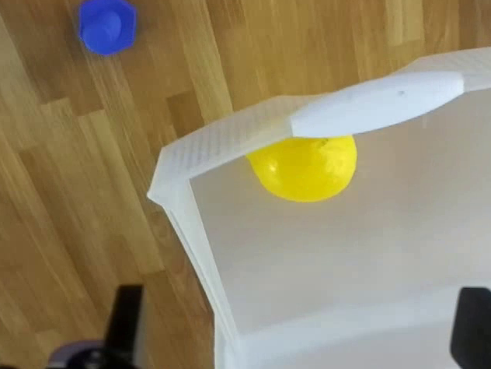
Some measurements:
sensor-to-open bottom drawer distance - 39.7 centimeters
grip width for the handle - 2.4 centimeters
